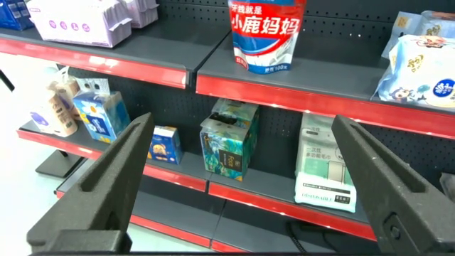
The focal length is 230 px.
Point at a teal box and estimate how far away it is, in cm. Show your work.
Pixel: (102, 109)
Endpoints: (85, 122), (124, 104)
Span in the image = √((124 − 85)² + (122 − 104)²) = 43 px
True span ≈ 14.2 cm
Distance = focal length × true span / span in the image = 230 × 14.2 / 43 = 76.0 cm
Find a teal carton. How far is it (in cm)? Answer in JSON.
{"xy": [165, 151], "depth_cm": 74.5}
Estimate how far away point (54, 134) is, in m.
0.840
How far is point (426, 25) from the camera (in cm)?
43.2
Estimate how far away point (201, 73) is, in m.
0.486
